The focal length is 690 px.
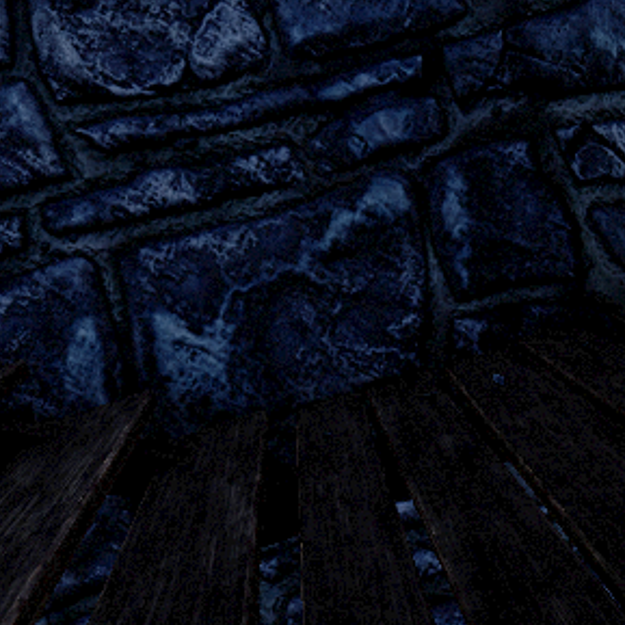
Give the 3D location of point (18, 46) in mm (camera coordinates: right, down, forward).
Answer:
(-993, -935, 2479)

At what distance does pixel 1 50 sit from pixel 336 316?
149 cm

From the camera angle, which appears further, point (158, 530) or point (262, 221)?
point (262, 221)

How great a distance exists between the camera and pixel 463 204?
2.63m

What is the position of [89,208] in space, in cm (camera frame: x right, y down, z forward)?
(-77, -39, 260)

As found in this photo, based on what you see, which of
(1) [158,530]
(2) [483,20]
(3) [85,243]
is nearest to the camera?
(1) [158,530]

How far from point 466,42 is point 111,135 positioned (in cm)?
134

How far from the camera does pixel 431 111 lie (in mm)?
2555

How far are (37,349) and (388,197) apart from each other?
1366 mm

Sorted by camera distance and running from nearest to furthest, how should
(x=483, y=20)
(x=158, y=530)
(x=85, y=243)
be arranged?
(x=158, y=530)
(x=483, y=20)
(x=85, y=243)

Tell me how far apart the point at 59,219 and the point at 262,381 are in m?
0.93

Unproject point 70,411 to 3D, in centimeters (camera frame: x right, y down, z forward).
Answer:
(-84, 33, 275)

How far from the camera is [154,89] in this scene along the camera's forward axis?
2518 mm

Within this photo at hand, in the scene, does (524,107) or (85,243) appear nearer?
(524,107)

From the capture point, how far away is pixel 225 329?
2.70 m

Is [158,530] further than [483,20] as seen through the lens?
No

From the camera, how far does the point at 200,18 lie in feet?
8.10

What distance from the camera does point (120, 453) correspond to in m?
2.04

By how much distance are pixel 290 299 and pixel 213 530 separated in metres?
1.07

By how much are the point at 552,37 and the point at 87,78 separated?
1.65 metres

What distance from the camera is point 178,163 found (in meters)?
2.57

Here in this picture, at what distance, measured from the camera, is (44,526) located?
1.65 m

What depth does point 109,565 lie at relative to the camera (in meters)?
2.87
